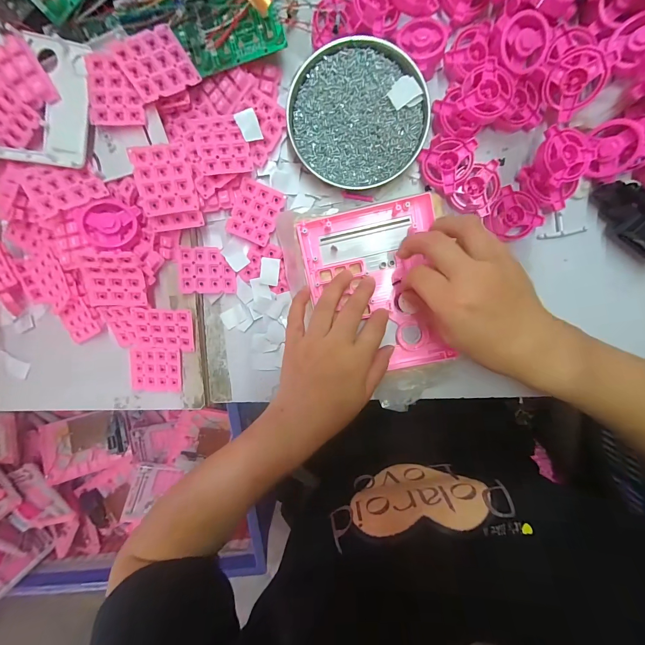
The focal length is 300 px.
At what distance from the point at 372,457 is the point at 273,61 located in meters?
0.59

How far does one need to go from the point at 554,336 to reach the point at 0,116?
50.6cm

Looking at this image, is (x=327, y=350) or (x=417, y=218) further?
(x=417, y=218)

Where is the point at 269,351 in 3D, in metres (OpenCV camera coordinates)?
(-0.063, 0.035, 0.357)

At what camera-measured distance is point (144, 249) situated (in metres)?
0.31

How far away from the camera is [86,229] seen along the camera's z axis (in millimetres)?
283

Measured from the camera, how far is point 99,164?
297 mm

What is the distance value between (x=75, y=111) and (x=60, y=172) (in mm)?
62

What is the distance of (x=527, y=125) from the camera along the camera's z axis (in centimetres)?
30.6

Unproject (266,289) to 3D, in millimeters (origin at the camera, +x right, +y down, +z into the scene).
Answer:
(-62, -36, 334)

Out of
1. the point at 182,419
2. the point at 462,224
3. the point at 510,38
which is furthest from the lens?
the point at 182,419

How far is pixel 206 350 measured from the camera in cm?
35.7

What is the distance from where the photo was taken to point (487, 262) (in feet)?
0.72

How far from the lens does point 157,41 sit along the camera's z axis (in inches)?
10.79

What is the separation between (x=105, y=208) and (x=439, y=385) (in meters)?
0.40

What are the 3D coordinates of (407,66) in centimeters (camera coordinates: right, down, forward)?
(8.2, -24.6, 28.9)

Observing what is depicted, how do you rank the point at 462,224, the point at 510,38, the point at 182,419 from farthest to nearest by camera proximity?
the point at 182,419 → the point at 510,38 → the point at 462,224

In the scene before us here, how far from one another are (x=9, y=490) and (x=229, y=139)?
91.5cm

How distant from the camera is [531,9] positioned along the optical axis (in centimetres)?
26.9

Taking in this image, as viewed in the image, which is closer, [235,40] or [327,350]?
[327,350]

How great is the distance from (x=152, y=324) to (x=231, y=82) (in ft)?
0.84

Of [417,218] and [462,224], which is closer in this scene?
[462,224]

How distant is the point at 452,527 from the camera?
208mm
